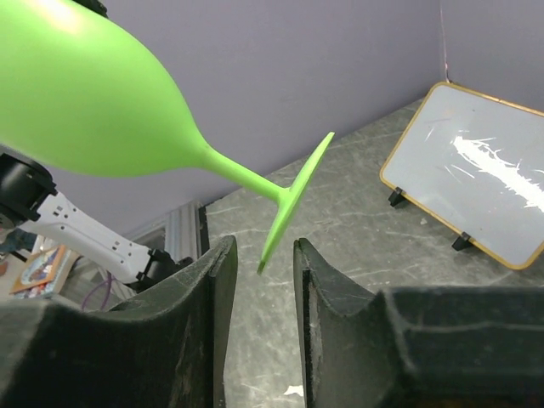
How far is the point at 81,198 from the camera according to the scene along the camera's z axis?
83.8cm

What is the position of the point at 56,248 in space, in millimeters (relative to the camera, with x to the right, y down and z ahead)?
(-675, 143, 1006)

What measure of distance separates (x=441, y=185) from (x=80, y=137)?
56.5 cm

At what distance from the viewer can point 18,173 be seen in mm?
469

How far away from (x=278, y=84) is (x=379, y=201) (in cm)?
34.1

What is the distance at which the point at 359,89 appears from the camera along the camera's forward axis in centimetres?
80.5

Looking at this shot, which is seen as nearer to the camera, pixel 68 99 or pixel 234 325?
pixel 68 99

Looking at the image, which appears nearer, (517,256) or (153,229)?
(517,256)

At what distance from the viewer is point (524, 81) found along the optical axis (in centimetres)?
59.6

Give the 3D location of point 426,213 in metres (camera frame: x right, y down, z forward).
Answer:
(0.272, 0.022, 0.612)

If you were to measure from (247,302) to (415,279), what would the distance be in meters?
0.309

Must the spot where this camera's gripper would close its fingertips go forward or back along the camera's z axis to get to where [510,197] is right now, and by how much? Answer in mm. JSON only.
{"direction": "forward", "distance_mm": 341}

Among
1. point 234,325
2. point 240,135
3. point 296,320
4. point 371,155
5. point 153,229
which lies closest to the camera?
point 296,320

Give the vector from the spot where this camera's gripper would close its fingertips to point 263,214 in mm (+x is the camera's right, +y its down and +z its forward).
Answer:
(-33, 14, 636)

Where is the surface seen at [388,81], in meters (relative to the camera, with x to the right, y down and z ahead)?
(0.269, -0.293, 0.808)

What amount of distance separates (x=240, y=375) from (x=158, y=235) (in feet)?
1.537

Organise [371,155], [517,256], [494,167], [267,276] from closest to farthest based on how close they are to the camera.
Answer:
[517,256] < [494,167] < [267,276] < [371,155]

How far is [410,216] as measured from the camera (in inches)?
24.50

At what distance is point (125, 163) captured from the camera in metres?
0.154

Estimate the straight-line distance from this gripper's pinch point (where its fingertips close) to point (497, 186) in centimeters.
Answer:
49.4

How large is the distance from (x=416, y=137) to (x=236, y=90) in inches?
15.36

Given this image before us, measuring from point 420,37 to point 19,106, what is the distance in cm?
82.6

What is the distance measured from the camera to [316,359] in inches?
2.89

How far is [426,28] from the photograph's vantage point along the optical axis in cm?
74.3

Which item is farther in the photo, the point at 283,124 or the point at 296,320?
the point at 283,124

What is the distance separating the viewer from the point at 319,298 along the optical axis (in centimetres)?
7.8

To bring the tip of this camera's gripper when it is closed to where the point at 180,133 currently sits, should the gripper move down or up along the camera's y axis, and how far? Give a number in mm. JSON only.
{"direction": "up", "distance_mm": 48}
